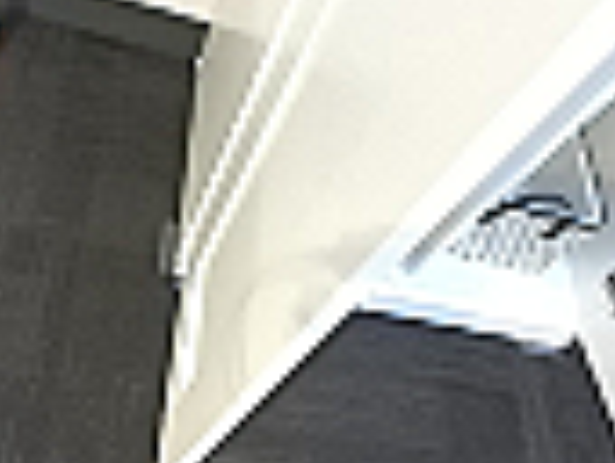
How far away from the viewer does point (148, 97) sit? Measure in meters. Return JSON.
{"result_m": 1.303}
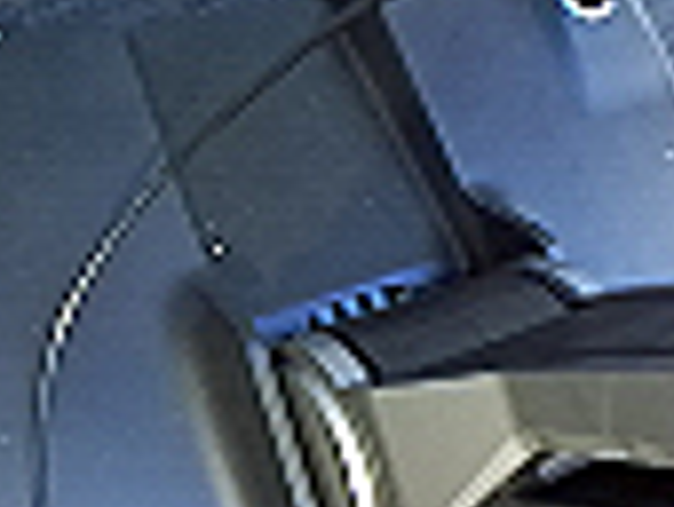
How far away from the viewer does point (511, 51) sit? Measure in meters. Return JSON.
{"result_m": 0.574}
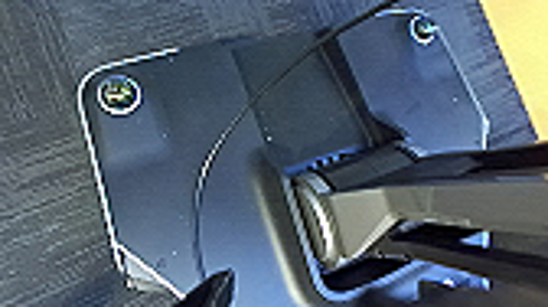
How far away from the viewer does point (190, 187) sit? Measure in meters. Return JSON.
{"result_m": 0.396}
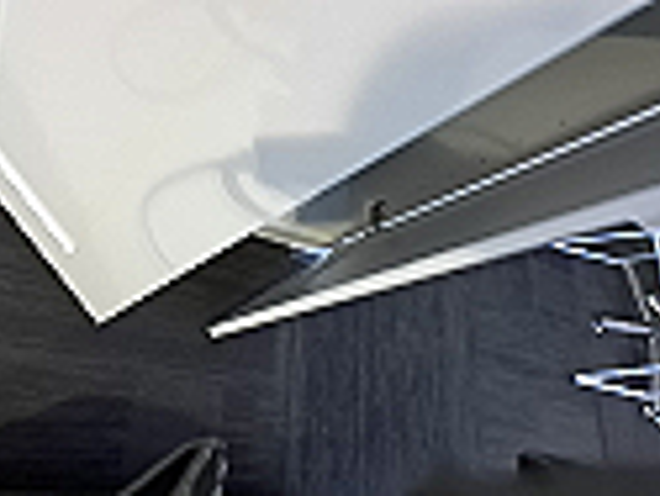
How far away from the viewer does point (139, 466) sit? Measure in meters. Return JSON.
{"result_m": 0.745}
